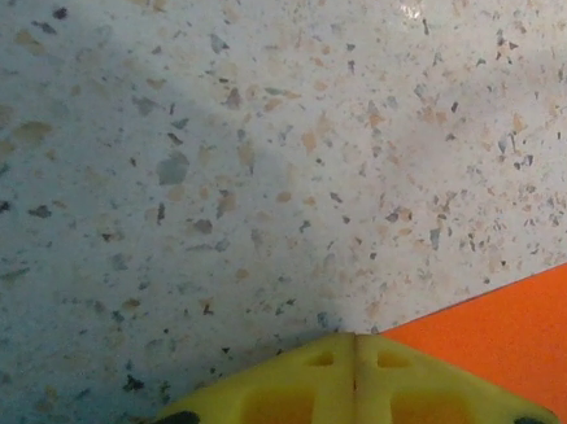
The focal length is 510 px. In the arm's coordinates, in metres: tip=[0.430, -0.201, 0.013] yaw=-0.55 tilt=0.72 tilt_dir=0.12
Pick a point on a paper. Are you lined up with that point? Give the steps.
Paper: pixel (532, 340)
Where the gripper would land if it went straight down: (347, 358)
Error right in the picture: about 0.055 m
Error up in the picture: about -0.009 m (as if seen from straight overhead; perspective puts the point's pixel above the landing spot)
Picture right, in the arm's axes = (cos(yaw), sin(yaw)) = (cos(-0.55), sin(-0.55)) = (0.853, -0.523)
Picture up, in the arm's axes = (-sin(yaw), cos(yaw)) = (0.523, 0.853)
Move = error right * picture right + error up * picture up = 0.055 * (0.853, -0.523) + (-0.009) * (0.523, 0.853) = (0.042, -0.036) m
New position = tip + move = (0.430, -0.201) + (0.042, -0.036) = (0.472, -0.237) m
Length of the move = sqrt(0.042^2 + (-0.036)^2) = 0.055 m
Lined up (within 0.02 m)? 0.055 >= 0.02, so no
